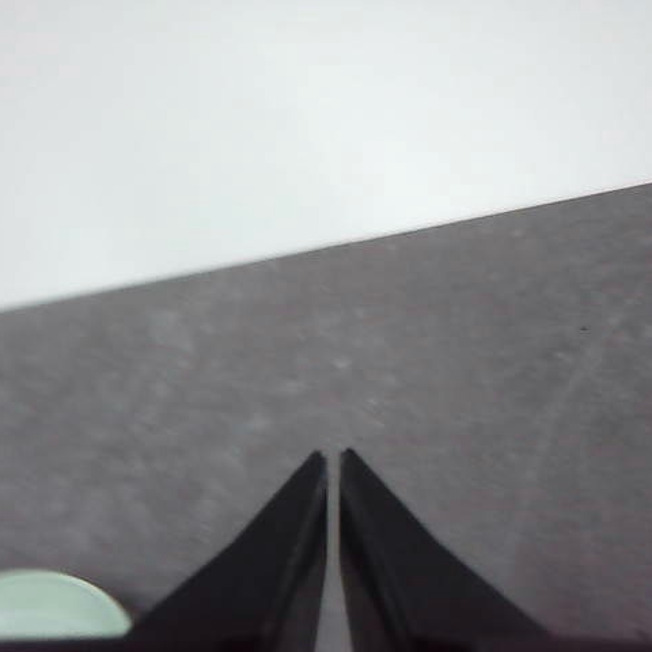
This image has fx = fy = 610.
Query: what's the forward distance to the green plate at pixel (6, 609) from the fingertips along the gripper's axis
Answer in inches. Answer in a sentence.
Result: Ignoring sideways offset, the green plate at pixel (6, 609) is ahead of the fingertips along the gripper's pointing direction by 5.7 in.
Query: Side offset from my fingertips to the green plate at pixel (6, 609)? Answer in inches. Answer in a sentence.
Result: The side-to-side move that centers the gripper on the green plate at pixel (6, 609) is 6.7 in left.
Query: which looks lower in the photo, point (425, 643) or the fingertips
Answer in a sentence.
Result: Point (425, 643) is lower in the photo.
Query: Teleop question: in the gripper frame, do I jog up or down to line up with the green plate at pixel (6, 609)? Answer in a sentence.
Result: In the gripper's frame, the vertical direction toward the green plate at pixel (6, 609) is down.
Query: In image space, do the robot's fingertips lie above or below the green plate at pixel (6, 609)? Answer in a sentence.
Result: The robot's fingertips appear above the green plate at pixel (6, 609) in the image.
